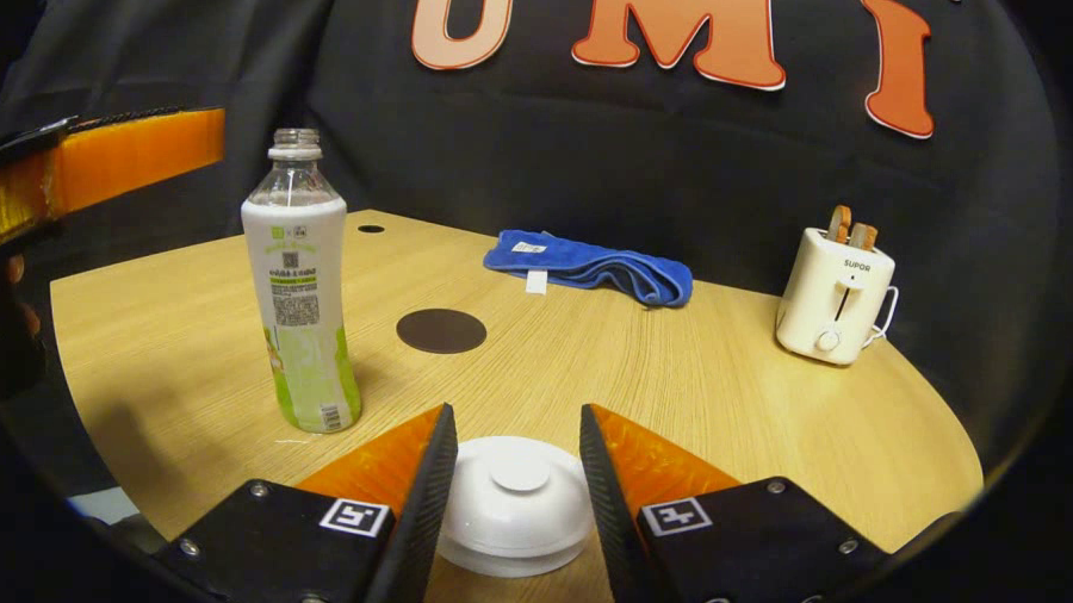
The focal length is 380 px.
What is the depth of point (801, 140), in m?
0.457
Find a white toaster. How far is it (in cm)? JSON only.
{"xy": [833, 296], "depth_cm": 32.0}
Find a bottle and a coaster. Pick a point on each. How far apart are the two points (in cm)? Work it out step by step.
Bottle: at (299, 284), depth ≈ 17.1 cm
Coaster: at (441, 330), depth ≈ 39.1 cm
Offset across the image ≈ 8.6 cm
Depth offset = 39.1 − 17.1 = 22.0 cm
Total distance = √(offset across the image² + depth offset²) = √(8.6² + 22.0²) = 23.6 cm
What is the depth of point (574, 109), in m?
0.645
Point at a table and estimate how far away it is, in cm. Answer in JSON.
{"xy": [702, 379], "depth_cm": 32.4}
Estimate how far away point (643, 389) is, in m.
0.310
